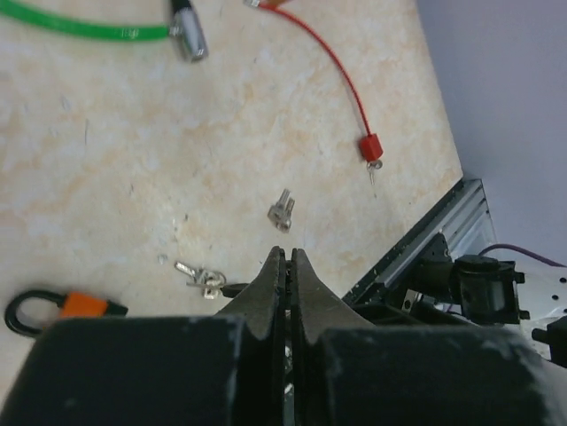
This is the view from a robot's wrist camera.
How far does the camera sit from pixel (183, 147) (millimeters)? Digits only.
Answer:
324
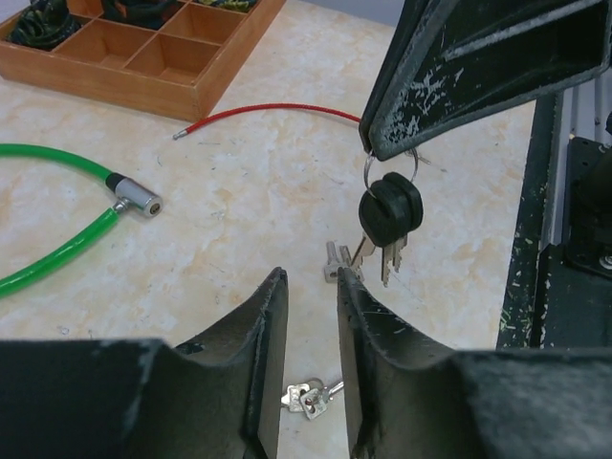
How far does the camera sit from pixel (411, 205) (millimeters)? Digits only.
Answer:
137
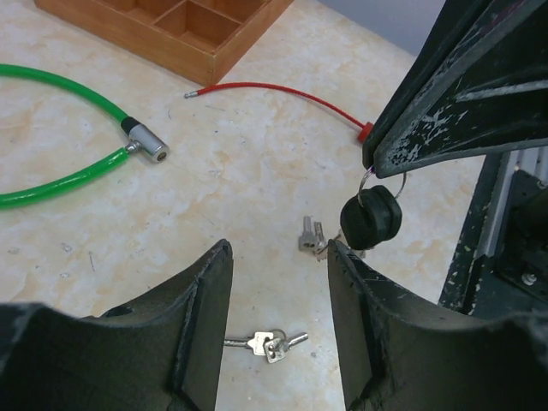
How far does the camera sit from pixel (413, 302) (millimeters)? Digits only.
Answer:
80
